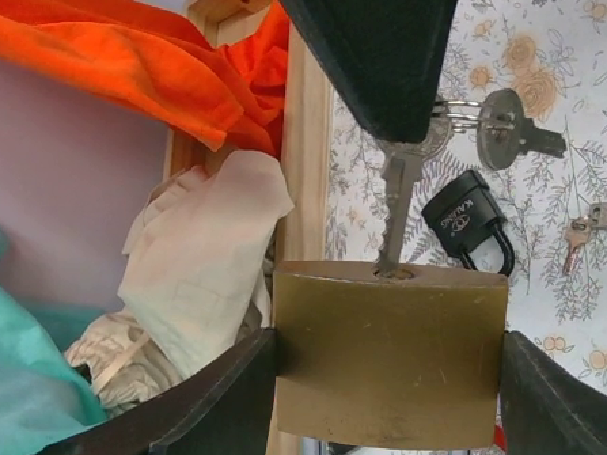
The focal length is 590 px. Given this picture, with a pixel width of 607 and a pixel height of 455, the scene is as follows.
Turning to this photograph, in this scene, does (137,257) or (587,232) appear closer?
(587,232)

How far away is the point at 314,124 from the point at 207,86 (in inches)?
7.20

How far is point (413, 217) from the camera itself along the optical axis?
512 mm

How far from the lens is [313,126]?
23.68 inches

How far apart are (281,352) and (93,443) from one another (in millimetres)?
68

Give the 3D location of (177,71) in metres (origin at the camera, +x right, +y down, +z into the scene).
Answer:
(-0.084, -0.106, 0.425)

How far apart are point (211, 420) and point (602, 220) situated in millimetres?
364

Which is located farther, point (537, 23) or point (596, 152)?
point (537, 23)

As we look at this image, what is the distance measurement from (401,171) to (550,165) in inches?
13.19

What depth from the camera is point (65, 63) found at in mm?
349

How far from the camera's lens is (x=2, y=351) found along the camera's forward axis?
1.870 feet

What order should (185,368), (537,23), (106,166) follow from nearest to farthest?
(537,23)
(185,368)
(106,166)

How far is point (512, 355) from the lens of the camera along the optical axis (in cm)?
12.1

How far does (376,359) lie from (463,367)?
0.021 m

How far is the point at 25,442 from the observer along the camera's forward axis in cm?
44.3

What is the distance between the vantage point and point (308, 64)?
610mm

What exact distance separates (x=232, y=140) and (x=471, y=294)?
47.5cm

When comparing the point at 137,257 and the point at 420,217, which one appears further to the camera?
the point at 137,257

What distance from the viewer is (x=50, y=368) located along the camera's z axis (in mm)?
583

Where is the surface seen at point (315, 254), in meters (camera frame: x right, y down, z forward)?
(0.014, 0.027, 0.576)

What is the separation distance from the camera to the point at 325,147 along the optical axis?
1.999 feet

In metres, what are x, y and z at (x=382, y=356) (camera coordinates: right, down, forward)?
(0.019, 0.031, 0.136)

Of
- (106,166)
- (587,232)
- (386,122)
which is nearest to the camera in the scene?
(386,122)
